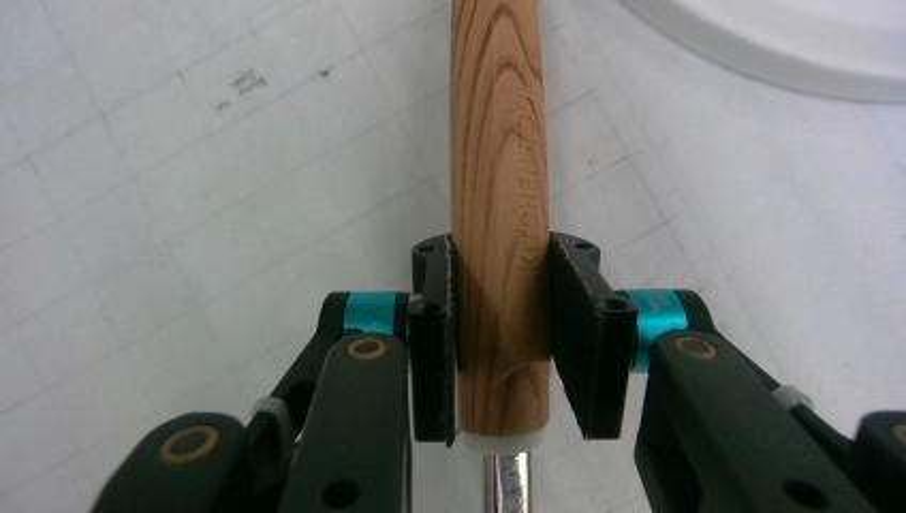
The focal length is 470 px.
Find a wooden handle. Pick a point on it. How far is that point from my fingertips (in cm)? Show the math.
Where the fingertips would meet: at (489, 291), depth ≈ 11.2 cm
Wooden handle: at (501, 231), depth ≈ 9.2 cm
Forward = object depth − fingertip depth = 9.2 − 11.2 = -2.0 cm
Right of the fingertips ≈ 0.1 cm
Down from the fingertips ≈ -1.3 cm
Total distance = √(forward² + right² + down²) = √((-2.0)² + 0.1² + (-1.3)²) = 2.4 cm
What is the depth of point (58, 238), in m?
0.12
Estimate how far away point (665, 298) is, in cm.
7.9
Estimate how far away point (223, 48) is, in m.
0.12
